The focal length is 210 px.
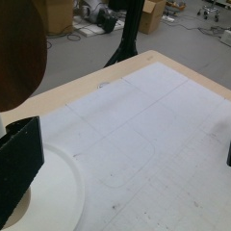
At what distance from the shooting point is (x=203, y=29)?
10.253 ft

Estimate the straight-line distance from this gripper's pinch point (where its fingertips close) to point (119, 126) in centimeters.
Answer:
35.9

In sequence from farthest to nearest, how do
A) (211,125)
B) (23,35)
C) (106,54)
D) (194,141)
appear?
(106,54) → (211,125) → (194,141) → (23,35)

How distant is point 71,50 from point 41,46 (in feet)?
6.394

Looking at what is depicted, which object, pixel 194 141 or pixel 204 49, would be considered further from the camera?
pixel 204 49

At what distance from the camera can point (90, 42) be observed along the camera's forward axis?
2.185 meters

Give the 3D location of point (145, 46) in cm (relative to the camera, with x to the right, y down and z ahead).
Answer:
(33.9, -77.1, 234.0)

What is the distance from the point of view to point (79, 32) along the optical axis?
229.5 centimetres

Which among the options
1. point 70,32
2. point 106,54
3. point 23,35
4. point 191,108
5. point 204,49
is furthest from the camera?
point 204,49

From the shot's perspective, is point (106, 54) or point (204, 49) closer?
point (106, 54)

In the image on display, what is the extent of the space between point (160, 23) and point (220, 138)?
9.390ft

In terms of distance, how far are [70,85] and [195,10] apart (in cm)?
401.5

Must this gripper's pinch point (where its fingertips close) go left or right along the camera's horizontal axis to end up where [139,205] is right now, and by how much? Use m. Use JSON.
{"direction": "right", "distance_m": 0.030}

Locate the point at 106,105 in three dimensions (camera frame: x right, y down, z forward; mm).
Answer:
(-23, -25, 517)

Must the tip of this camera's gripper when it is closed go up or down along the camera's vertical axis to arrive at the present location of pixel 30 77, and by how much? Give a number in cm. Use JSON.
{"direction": "up", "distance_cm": 3.9}

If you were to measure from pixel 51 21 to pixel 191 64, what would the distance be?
4.912 ft

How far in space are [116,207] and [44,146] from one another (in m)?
0.169

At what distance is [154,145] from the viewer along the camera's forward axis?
448mm

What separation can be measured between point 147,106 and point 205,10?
390.8 centimetres

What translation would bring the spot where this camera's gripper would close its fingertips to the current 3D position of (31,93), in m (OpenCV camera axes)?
(-0.082, -0.026, 0.068)

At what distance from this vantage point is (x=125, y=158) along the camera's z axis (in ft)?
1.350

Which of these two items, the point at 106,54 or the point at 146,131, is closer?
the point at 146,131

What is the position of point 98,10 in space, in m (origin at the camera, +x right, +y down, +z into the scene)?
(-0.193, -1.195, 2.380)

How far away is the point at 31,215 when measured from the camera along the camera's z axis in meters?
0.299

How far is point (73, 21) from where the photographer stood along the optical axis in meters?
2.380

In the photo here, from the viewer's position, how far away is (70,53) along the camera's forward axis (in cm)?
195.3

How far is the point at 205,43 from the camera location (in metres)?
2.710
